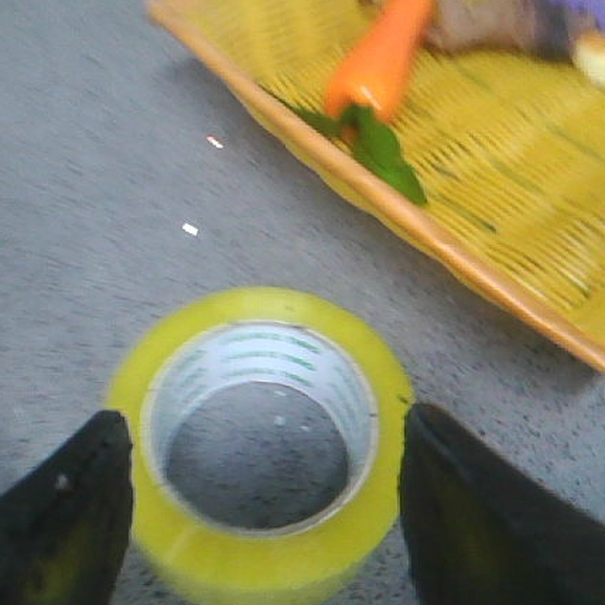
The yellow basket at 568,209 closer than 220 millimetres to the fingertips?
no

What's the distance between the gripper's fingertips and the yellow tape roll at 257,334 in mm? Reply in plain English.
151 millimetres from the fingertips.

